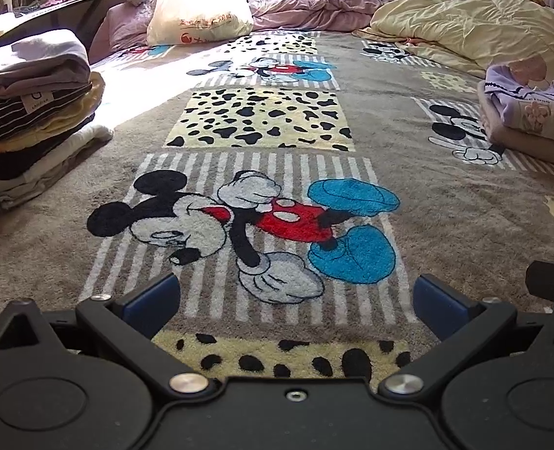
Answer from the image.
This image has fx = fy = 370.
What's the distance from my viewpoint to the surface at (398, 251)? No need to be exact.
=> 15 inches
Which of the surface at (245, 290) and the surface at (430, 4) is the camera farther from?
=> The surface at (430, 4)
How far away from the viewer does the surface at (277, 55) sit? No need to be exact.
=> 39 inches
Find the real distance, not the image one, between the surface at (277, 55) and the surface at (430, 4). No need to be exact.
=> 25 inches
